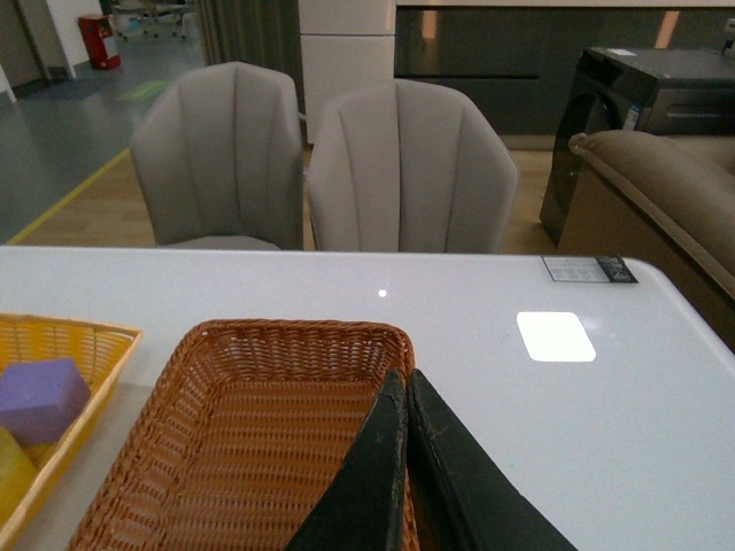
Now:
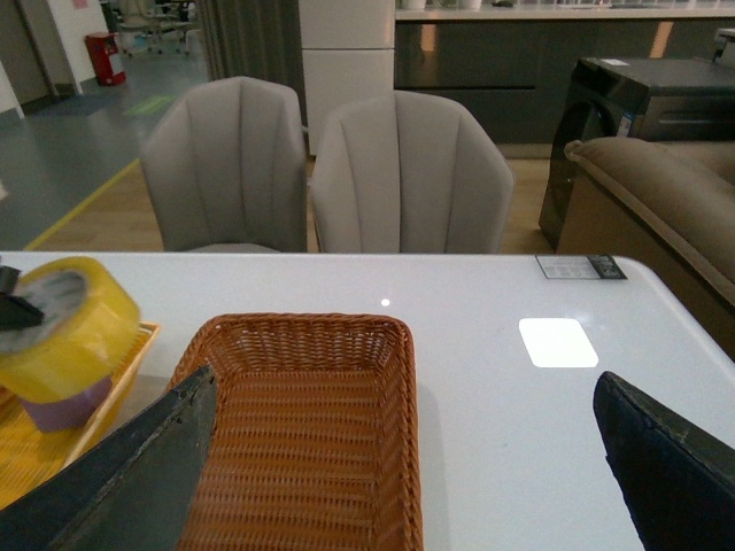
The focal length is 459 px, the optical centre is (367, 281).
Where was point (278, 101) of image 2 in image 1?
[274, 88]
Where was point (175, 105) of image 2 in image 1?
[166, 91]
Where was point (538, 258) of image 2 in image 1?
[544, 259]
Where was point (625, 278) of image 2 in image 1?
[635, 282]
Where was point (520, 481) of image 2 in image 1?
hidden
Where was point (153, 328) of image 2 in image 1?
[135, 334]
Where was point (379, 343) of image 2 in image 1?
[377, 353]
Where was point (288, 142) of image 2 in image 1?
[284, 131]
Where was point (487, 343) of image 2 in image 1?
[491, 351]
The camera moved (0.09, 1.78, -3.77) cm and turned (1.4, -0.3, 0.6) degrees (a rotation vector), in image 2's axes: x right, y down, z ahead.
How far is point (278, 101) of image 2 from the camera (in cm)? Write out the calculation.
In image 1: (274, 88)
Lens distortion: small
Corrected for the turn = (274, 88) rotated by (-1.4, 0.3, -0.6) degrees = (275, 102)
Disparity in x = 275 - 278 = -3 px, too small to triangulate
Depth ≈ 119.3 cm
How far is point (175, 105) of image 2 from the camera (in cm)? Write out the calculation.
In image 1: (166, 91)
Lens distortion: small
Corrected for the turn = (166, 91) rotated by (-1.4, 0.3, -0.6) degrees = (169, 106)
Disparity in x = 169 - 175 = -6 px, too small to triangulate
Depth ≈ 125.1 cm
